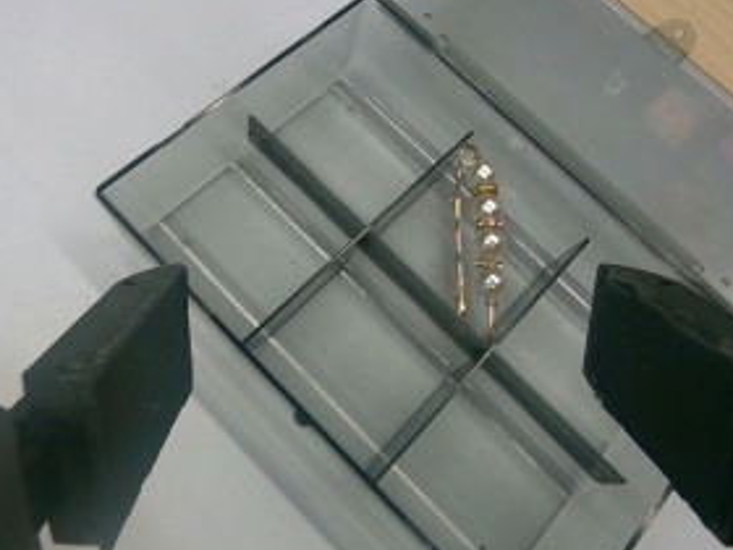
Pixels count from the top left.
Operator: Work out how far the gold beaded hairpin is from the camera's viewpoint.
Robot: 9in
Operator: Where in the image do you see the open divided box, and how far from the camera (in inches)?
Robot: x=215, y=200, 9in
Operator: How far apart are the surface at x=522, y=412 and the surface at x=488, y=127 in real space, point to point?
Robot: 4in
